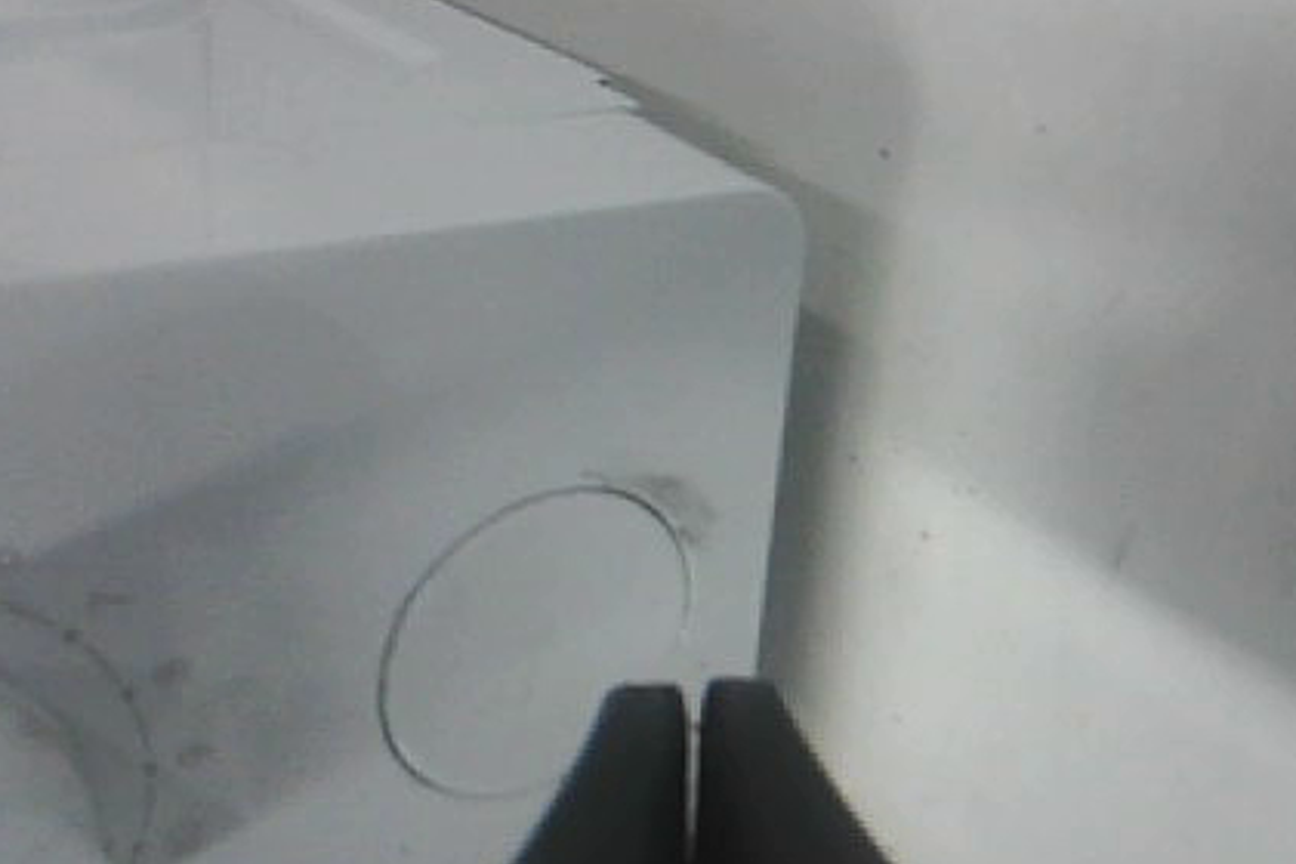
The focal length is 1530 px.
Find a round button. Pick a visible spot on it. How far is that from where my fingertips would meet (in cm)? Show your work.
Where the fingertips would meet: at (679, 796), depth ~ 12.0 cm
Round button: at (556, 603), depth ~ 15.7 cm
Ahead = object depth - fingertip depth = 15.7 - 12.0 = 3.7 cm
Right of the fingertips ~ -1.2 cm
Down from the fingertips ~ -1.0 cm
Distance = sqrt(ahead**2 + right**2 + down**2) = sqrt(3.7**2 + (-1.2)**2 + (-1.0)**2) = 4.0 cm
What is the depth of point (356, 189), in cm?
14.2
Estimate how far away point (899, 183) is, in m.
0.170
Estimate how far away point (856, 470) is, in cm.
18.5
